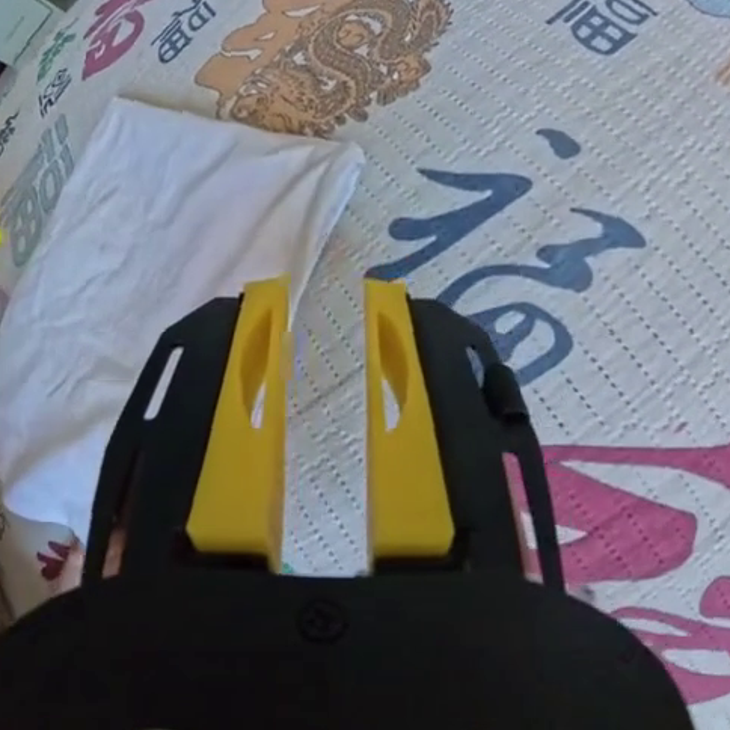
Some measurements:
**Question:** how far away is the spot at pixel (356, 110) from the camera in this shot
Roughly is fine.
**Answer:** Roughly 19 cm

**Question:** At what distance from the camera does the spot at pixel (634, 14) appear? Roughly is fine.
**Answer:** Roughly 14 cm

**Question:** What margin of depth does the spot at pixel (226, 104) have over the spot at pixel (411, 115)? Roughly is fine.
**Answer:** Roughly 4 cm

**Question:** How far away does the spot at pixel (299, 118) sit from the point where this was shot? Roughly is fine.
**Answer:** Roughly 20 cm

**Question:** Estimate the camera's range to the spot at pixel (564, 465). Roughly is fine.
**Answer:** Roughly 15 cm

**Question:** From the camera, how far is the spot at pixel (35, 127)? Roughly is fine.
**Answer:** Roughly 33 cm

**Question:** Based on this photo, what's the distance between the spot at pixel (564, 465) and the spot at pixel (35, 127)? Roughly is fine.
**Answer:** Roughly 56 cm

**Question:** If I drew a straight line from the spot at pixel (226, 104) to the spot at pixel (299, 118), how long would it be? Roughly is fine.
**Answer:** Roughly 6 cm

